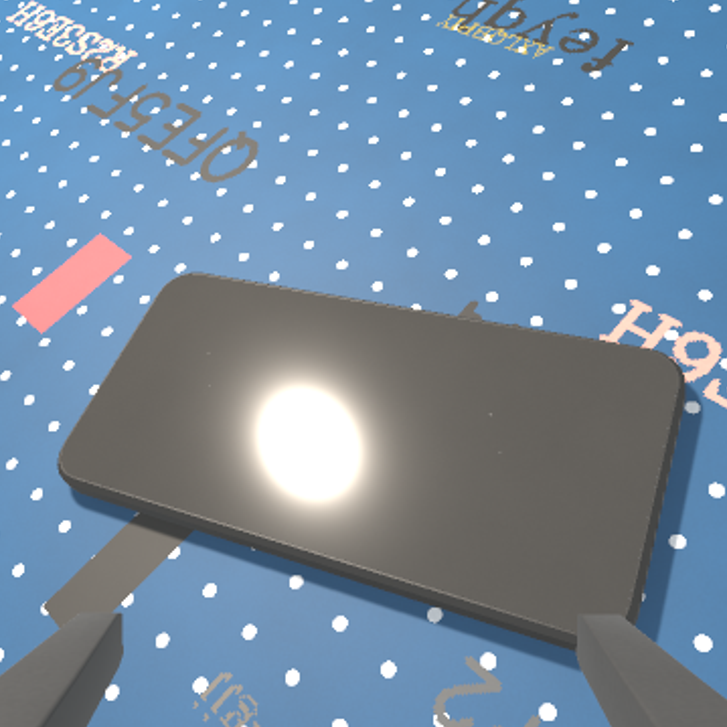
I need the approach-axis distance from the fingertips to the point at (517, 578). Use cm. A rough figure will do. Digits only.
Answer:
7
fingers -> the phone: lateral, vertical, depth? Use cm. A rough figure will do. Digits only. Positive means right and down and forward.
Answer:
(+1, +0, +10)
Is the point at (517, 578) on the left or right of the gripper as seen in the photo?
Answer:
right
